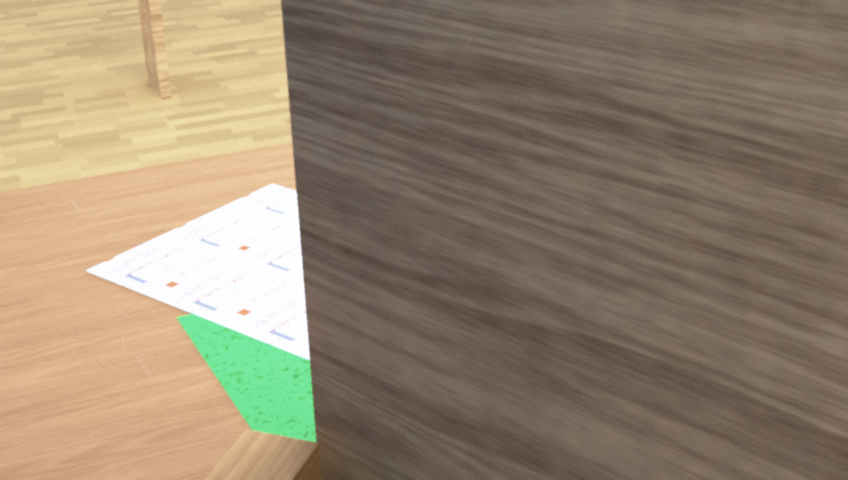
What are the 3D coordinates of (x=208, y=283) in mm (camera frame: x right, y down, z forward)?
(-165, 33, 940)

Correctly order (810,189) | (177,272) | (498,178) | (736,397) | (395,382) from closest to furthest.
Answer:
1. (810,189)
2. (736,397)
3. (498,178)
4. (395,382)
5. (177,272)

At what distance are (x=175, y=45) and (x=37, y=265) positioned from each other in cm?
328.5

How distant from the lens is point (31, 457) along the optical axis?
2.433ft

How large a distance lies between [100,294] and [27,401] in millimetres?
148

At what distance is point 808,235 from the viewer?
42.6 centimetres

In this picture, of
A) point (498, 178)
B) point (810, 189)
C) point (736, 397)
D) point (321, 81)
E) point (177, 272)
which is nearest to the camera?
point (810, 189)

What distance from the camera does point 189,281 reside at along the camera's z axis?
37.17 inches

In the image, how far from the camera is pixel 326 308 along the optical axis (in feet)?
2.10

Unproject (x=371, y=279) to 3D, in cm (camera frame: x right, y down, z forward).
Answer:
(-2.6, 1.9, 60.7)

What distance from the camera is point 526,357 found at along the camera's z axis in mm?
547

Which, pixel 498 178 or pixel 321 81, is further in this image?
pixel 321 81

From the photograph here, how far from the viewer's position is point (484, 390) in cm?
57.5

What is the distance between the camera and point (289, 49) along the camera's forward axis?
592 mm

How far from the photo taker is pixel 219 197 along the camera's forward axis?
3.586 ft

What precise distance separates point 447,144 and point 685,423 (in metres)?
0.15

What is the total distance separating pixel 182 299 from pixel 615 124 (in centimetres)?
52.3

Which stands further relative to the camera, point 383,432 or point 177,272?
point 177,272

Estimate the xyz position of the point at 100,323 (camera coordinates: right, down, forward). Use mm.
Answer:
(-234, 60, 890)

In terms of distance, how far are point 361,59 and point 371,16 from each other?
0.02 meters

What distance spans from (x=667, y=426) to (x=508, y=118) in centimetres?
14.2

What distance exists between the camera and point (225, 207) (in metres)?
1.07

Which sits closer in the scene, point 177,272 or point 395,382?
point 395,382
